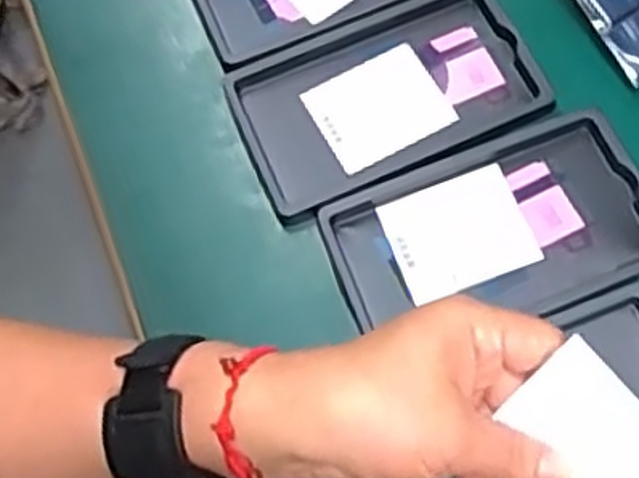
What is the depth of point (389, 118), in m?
0.52
